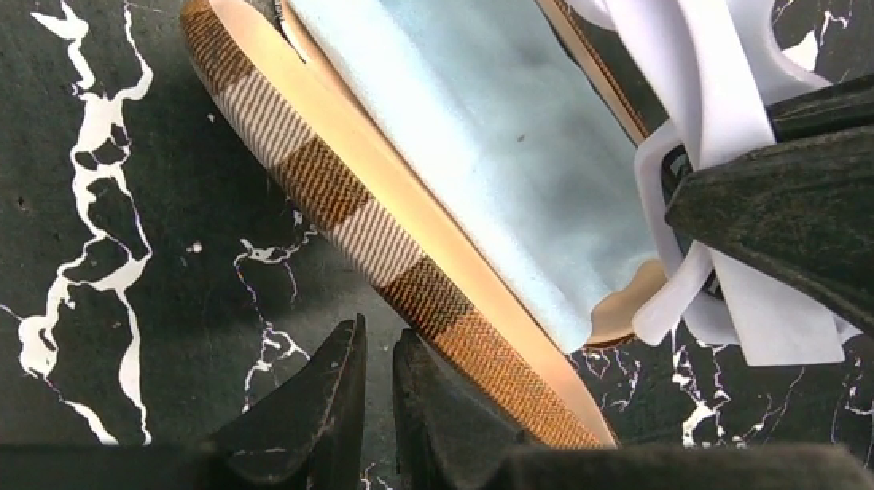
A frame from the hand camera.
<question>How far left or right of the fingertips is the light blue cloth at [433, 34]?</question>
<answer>1.5 centimetres to the right, approximately.</answer>
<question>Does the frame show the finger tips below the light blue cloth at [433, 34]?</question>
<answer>Yes.</answer>
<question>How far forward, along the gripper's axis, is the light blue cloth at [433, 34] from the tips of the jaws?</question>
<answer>8.5 centimetres from the fingertips.</answer>
